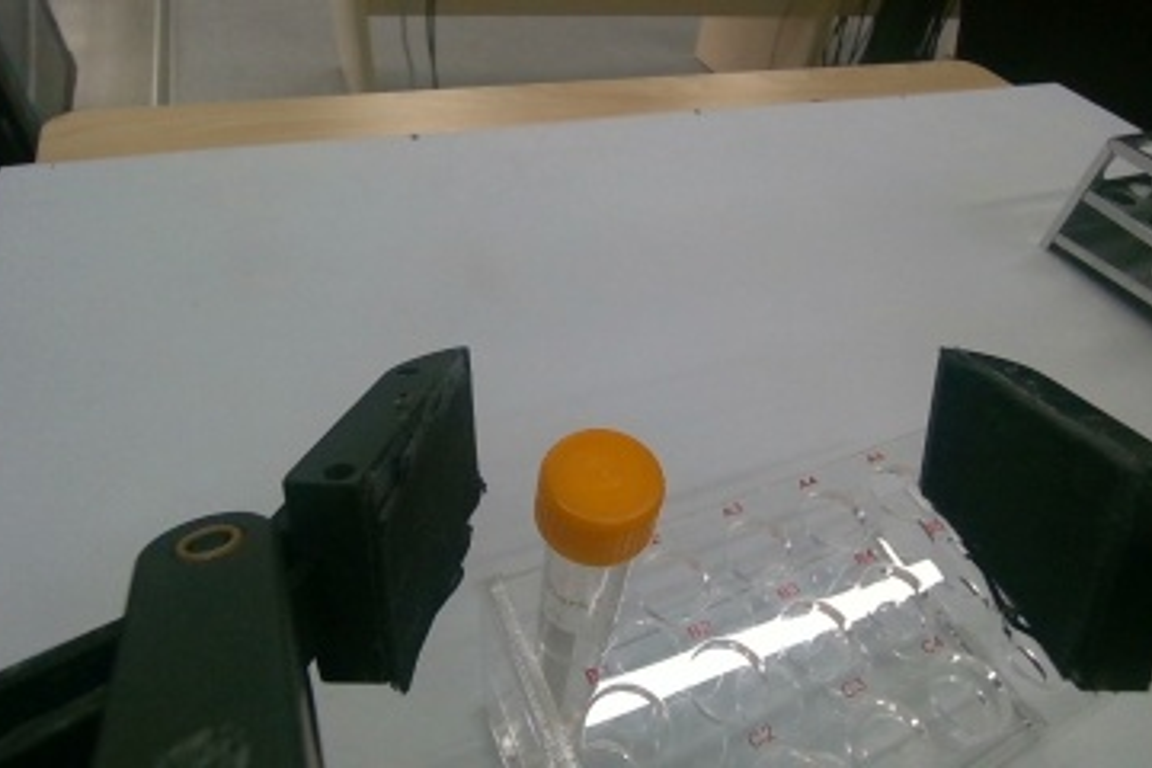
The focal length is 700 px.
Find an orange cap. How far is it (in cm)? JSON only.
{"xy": [600, 488], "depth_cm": 11.1}
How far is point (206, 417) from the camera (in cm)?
25.8
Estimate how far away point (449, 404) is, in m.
0.085
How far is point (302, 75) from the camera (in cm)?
192.5
